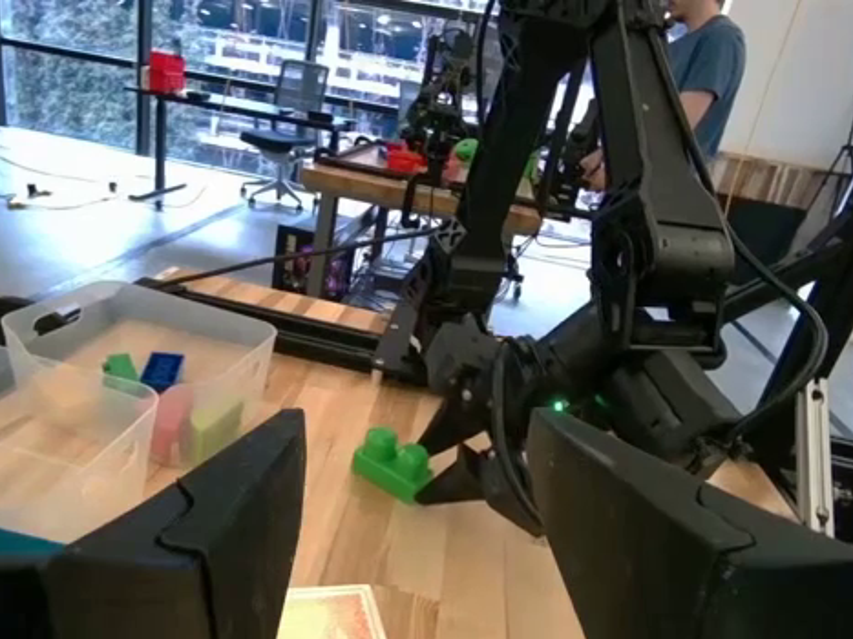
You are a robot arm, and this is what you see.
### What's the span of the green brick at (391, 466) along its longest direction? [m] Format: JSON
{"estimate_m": 0.061}

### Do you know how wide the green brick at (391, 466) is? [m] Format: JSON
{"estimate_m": 0.038}

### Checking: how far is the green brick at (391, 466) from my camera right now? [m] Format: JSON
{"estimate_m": 0.479}

